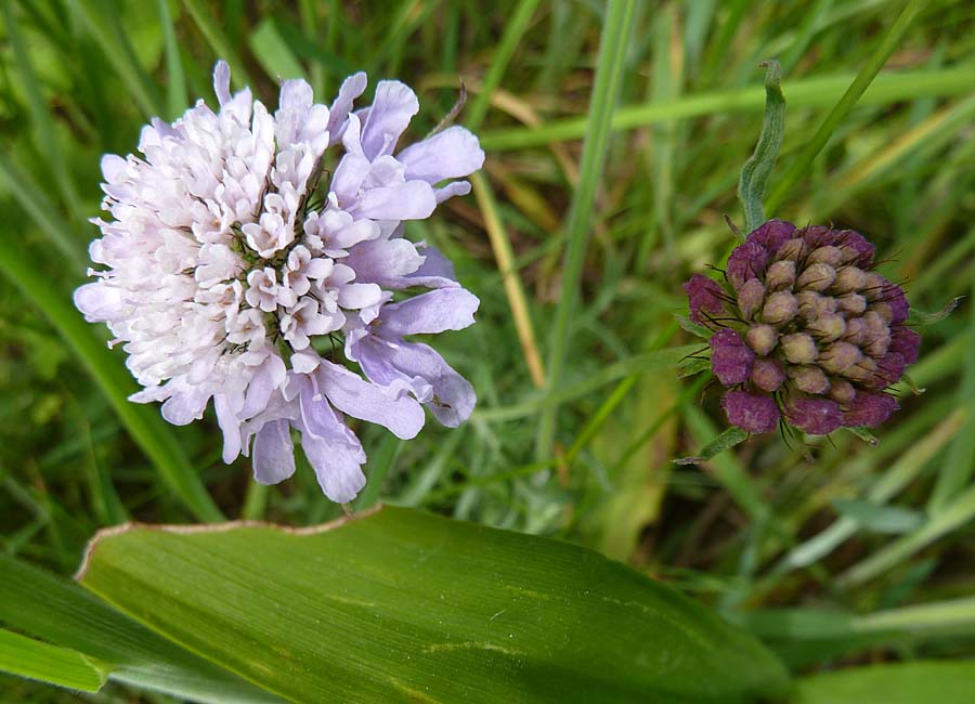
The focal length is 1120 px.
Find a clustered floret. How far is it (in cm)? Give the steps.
Pixel: (286, 273)
Edges: (215, 72), (364, 481)
Size in the image = √((364 - 215)² + (481 - 72)²) = 435 px
Real size ≈ 3.6 cm
Distance from the camera = focal length × real size / size in the image = 1120 × 3.6 / 435 = 9.3 cm
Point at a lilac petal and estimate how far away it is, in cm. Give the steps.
Pixel: (421, 378)
Edges: (361, 344), (472, 408)
Size in the image = √((472 - 361)² + (408 - 344)²) = 128 px
Real size ≈ 1.1 cm
Distance from the camera = focal length × real size / size in the image = 1120 × 1.1 / 128 = 9.6 cm
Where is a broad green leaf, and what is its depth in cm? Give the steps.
Pixel: (427, 615)
Edges: (80, 577), (779, 664)
Size in the image = √((779 - 80)² + (664 - 577)²) = 704 px
Real size ≈ 6.1 cm
Distance from the camera = focal length × real size / size in the image = 1120 × 6.1 / 704 = 9.7 cm
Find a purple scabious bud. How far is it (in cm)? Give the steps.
Pixel: (806, 330)
Edges: (732, 252), (886, 417)
Size in the image = √((886 - 732)² + (417 - 252)²) = 226 px
Real size ≈ 1.8 cm
Distance from the camera = focal length × real size / size in the image = 1120 × 1.8 / 226 = 8.9 cm
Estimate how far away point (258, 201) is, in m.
0.09
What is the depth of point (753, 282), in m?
0.09
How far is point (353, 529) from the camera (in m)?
0.10
